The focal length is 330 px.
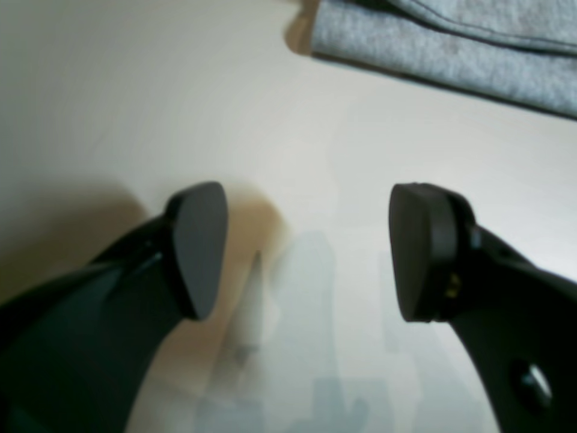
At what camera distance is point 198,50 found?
19.3cm

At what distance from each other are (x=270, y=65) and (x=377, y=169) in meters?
0.085

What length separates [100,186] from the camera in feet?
0.602

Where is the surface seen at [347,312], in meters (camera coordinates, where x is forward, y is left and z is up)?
(0.161, -0.030, -0.048)

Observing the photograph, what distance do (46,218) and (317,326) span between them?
0.504 feet

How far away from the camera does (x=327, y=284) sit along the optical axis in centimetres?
16.5

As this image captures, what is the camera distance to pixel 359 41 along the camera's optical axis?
0.173 meters

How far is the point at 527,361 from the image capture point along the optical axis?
61 mm

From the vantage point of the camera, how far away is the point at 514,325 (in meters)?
0.063

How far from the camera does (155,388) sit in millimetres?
166

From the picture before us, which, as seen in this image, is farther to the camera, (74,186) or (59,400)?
(74,186)

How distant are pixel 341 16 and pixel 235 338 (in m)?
0.178

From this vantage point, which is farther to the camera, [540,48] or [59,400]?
[540,48]

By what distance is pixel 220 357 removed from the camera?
0.166 m

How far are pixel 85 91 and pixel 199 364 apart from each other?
0.163 metres

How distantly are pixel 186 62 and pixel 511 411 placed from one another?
210 mm

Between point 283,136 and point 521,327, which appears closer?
point 521,327

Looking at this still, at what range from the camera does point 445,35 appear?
6.84 inches

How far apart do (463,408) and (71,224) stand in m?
0.218

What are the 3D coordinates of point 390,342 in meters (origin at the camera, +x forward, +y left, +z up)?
(0.156, -0.050, -0.062)

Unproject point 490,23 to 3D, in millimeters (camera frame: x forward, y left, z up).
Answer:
(170, -110, 106)
